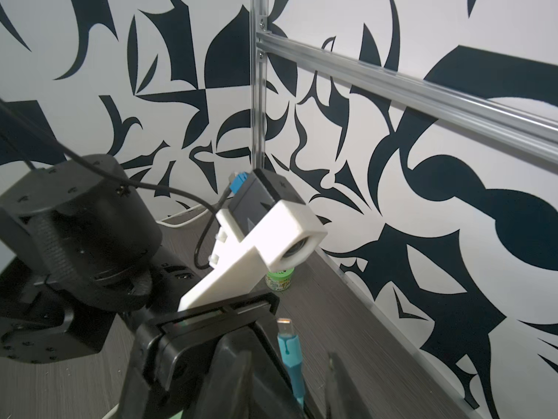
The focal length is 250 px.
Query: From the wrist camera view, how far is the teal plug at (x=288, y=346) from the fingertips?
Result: Approx. 0.9 in.
